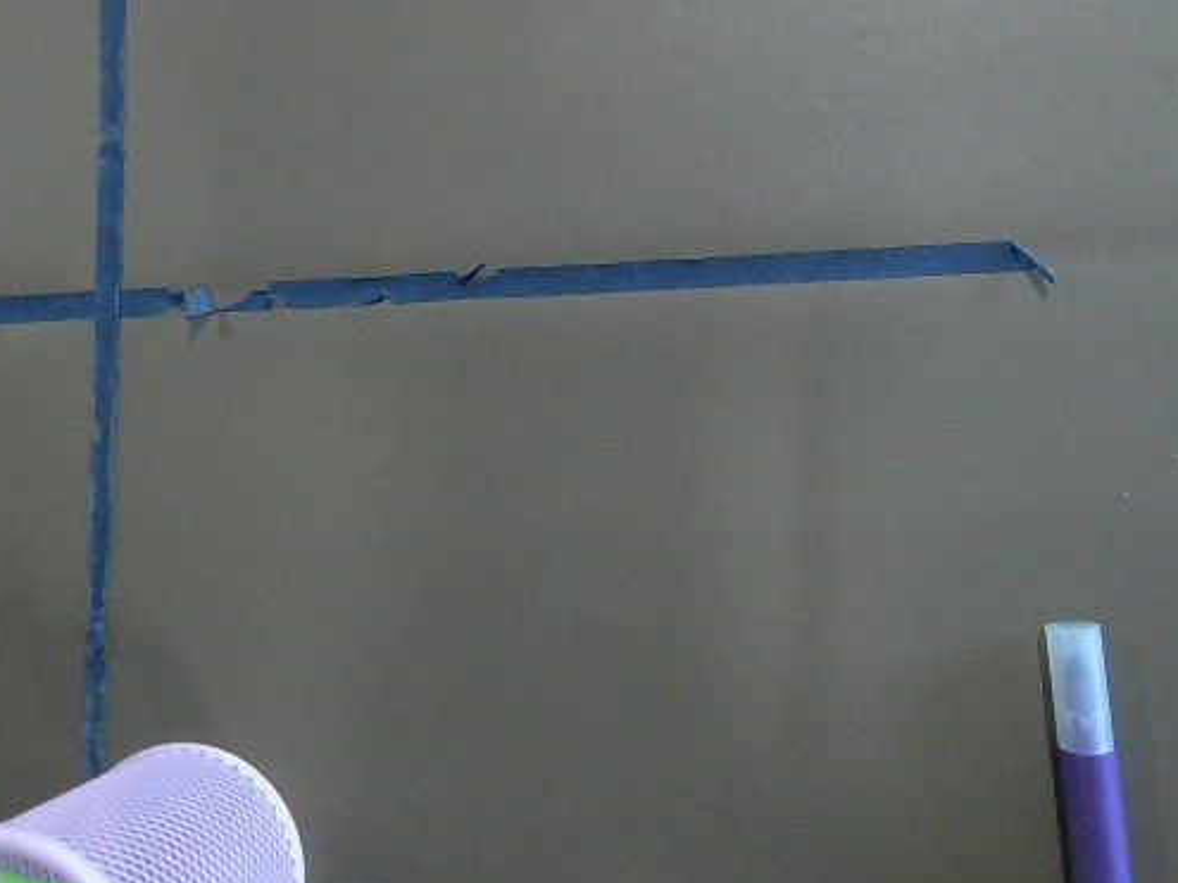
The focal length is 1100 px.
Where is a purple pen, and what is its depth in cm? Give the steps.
Pixel: (1091, 810)
Edges: (1055, 760), (1114, 754)
Size in the image = √((1114 − 1055)² + (760 − 754)²) = 59 px
True size ≈ 1.6 cm
Distance from the camera = focal length × true size / size in the image = 1100 × 1.6 / 59 = 29.8 cm
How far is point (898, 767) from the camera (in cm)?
33.6
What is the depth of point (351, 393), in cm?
37.1
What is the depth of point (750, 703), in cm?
34.4
